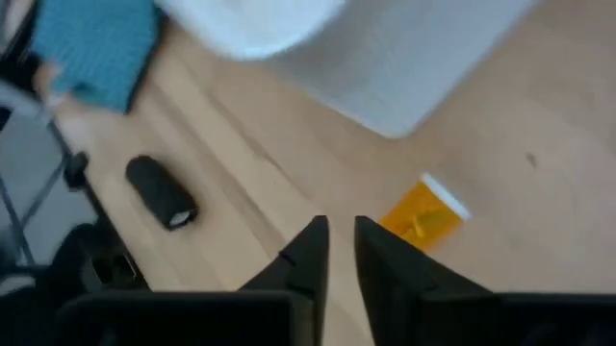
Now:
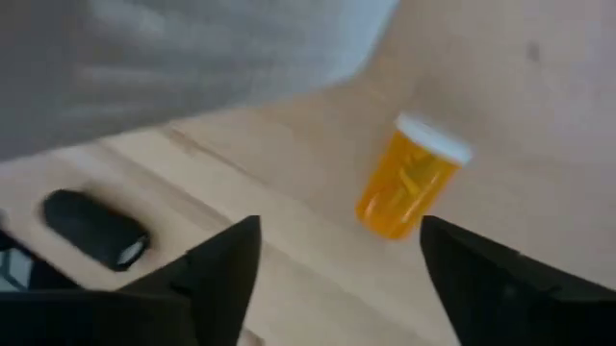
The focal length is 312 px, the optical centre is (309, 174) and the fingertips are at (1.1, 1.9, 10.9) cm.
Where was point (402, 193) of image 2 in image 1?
[412, 233]
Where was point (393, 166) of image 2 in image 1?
[409, 207]
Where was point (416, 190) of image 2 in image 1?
[422, 235]
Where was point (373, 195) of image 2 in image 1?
[388, 226]
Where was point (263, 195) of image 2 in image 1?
[301, 204]
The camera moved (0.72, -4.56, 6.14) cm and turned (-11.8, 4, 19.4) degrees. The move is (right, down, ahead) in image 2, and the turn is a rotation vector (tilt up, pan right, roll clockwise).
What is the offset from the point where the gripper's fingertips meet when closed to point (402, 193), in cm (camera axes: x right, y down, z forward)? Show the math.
Same point in image 1: (412, 233)
Lens distortion: small
Corrected for the turn = (412, 233) rotated by (11.8, -4, -19.4) degrees = (391, 136)
Parallax in y = 136 - 193 = -57 px
Pixels from centre = 136 - 174 = -38 px
Depth = (focal length * move down - pixels from centre * move ahead) / parallax = (312 * (-4.56) - (-38) * 6.14) / (-57) = (-1422.72 - (-233.32)) / (-57) = -1189.4 / (-57) = 20.9 cm
Right of the camera = (x - centre x) * depth / focal length = (402 - 309) * 20.9 / 312 = 6.2 cm
Down from the camera = (y - centre y) * depth / focal length = (193 - 174) * 20.9 / 312 = 1.3 cm
Offset = (right, down, depth) - fingertips = (6.2, 1.3, 20.9) - (1.1, 1.9, 10.9) = (5.1, -0.6, 10.0) cm
Between the fingers? no
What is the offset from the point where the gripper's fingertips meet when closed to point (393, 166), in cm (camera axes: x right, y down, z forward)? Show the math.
Same point in image 1: (409, 207)
Lens distortion: small
Corrected for the turn = (409, 207) rotated by (11.8, -4, -19.4) degrees = (381, 112)
Parallax in y = 112 - 166 = -54 px
Pixels from centre = 112 - 174 = -62 px
Depth = (focal length * move down - pixels from centre * move ahead) / parallax = (312 * (-4.56) - (-62) * 6.14) / (-54) = (-1422.72 - (-380.68)) / (-54) = -1042.04 / (-54) = 19.3 cm
Right of the camera = (x - centre x) * depth / focal length = (393 - 309) * 19.3 / 312 = 5.2 cm
Down from the camera = (y - centre y) * depth / focal length = (166 - 174) * 19.3 / 312 = -0.5 cm
Offset = (right, down, depth) - fingertips = (5.2, -0.5, 19.3) - (1.1, 1.9, 10.9) = (4.1, -2.4, 8.4) cm
Between the fingers? no
